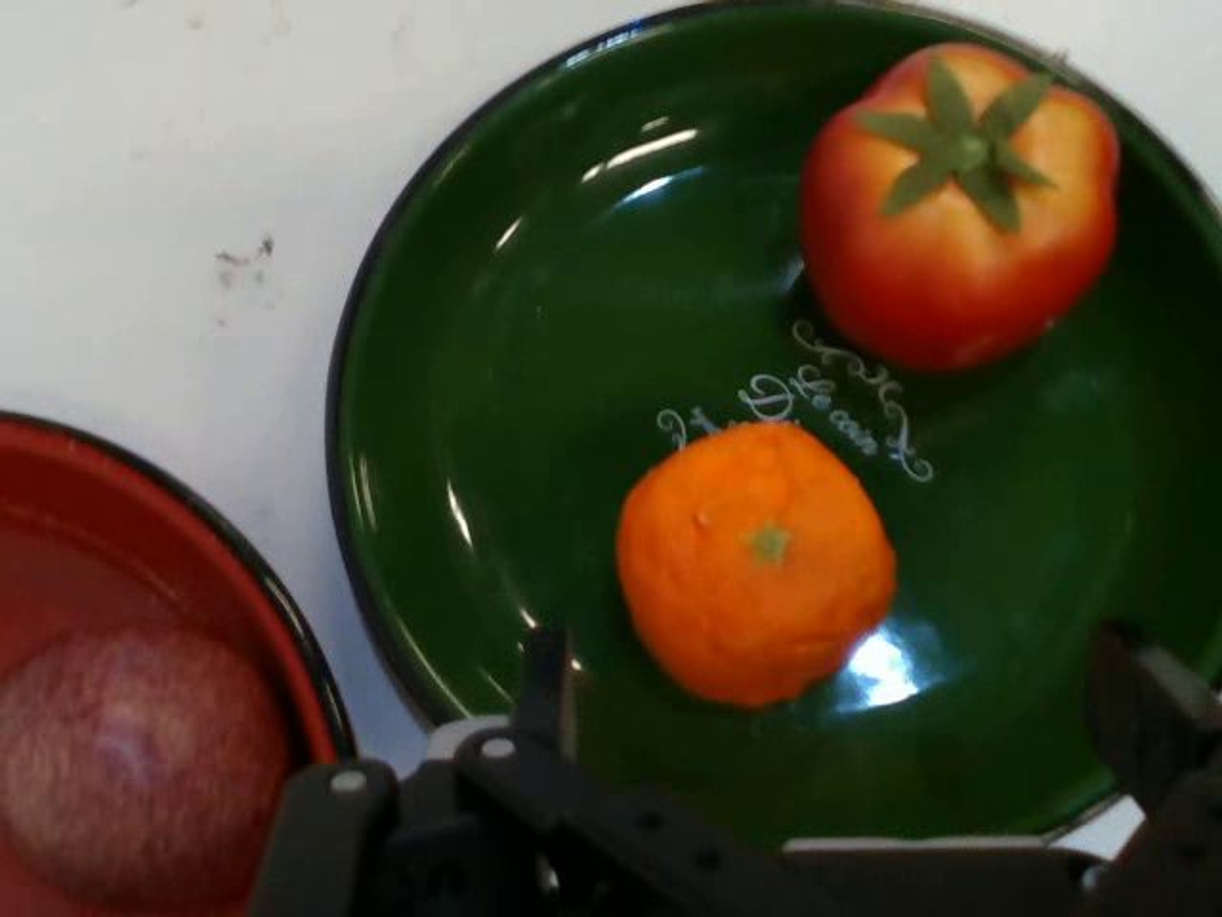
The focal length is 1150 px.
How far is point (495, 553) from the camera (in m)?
0.298
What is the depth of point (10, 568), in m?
0.303
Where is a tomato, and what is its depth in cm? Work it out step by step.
Position in the image: (957, 205)
Opposite edges: (865, 94), (1053, 320)
Size in the image = √((1053 - 865)² + (320 - 94)²) = 294 px
Real size ≈ 6.8 cm
Distance = focal length × real size / size in the image = 1150 × 6.8 / 294 = 26.6 cm
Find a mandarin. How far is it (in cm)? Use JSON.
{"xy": [755, 562], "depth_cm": 24.3}
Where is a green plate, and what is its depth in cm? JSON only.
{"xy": [516, 381], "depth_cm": 31.4}
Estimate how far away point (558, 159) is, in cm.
32.3
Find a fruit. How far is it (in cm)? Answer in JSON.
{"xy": [136, 767], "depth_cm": 23.6}
